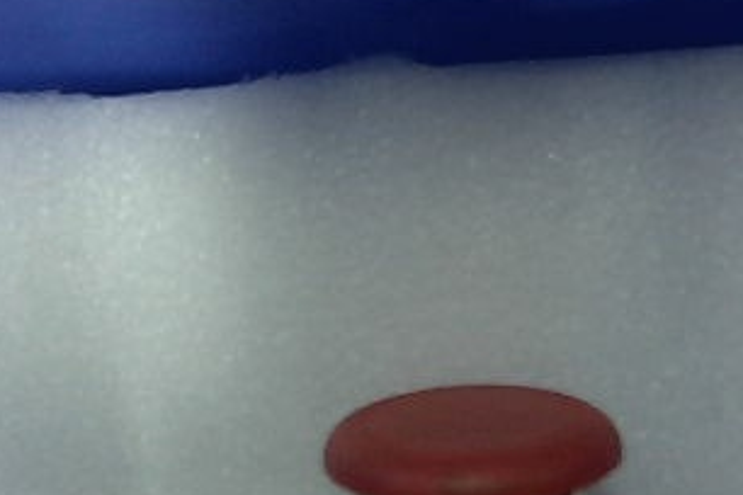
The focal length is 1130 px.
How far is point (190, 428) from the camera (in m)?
0.176
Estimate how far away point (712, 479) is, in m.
0.175
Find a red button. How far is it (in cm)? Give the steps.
Pixel: (440, 450)
Endpoints: (326, 450), (620, 450)
Apparent size = 620 - 326 = 294 px
Real size ≈ 3.9 cm
Distance = focal length * real size / apparent size = 1130 * 3.9 / 294 = 15.0 cm
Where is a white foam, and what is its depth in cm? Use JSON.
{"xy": [110, 311], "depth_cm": 17.5}
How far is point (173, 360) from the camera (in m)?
0.176
